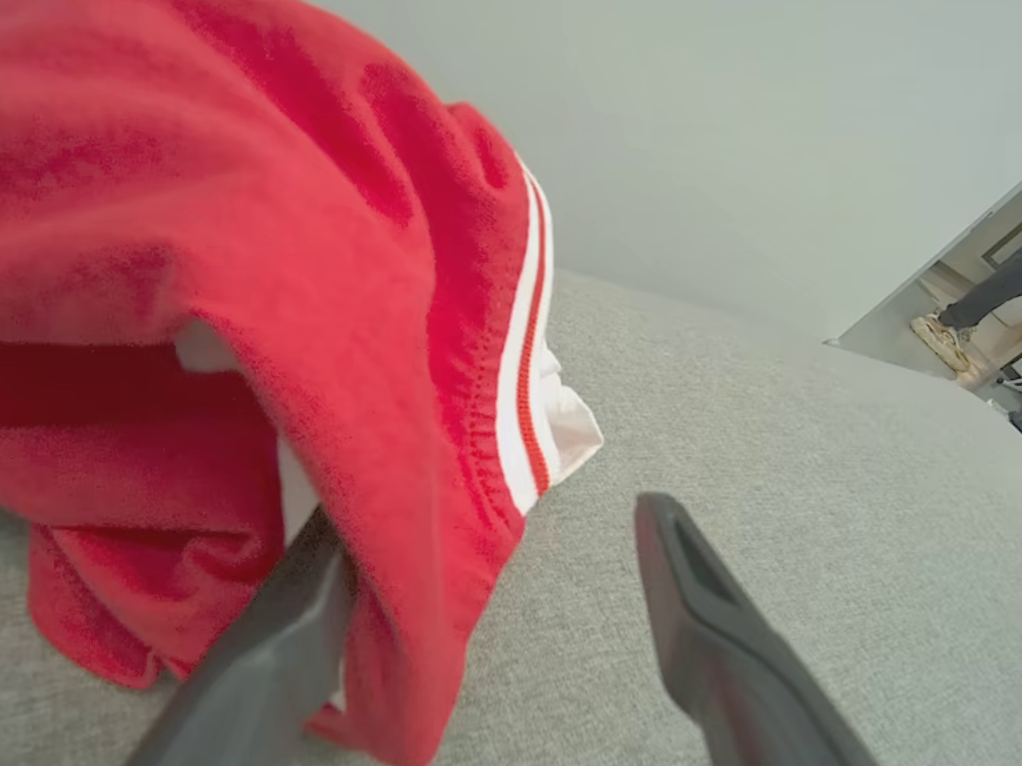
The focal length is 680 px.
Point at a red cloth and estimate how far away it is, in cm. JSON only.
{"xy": [133, 156], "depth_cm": 10.0}
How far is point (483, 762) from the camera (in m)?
0.146
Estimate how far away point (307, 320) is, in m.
0.090
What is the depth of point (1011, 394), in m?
2.793
